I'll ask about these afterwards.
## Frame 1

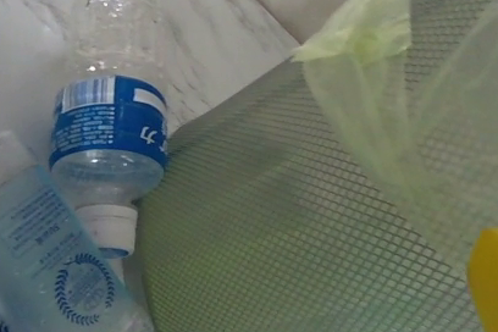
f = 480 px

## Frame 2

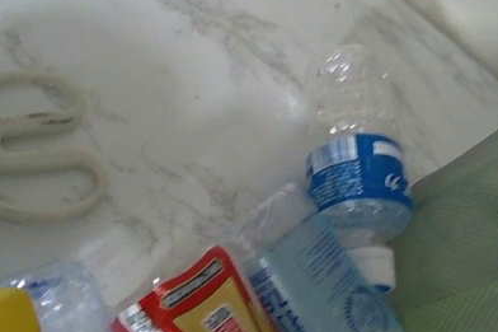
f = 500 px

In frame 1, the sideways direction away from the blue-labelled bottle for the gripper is right.
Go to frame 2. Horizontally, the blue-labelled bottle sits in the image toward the right.
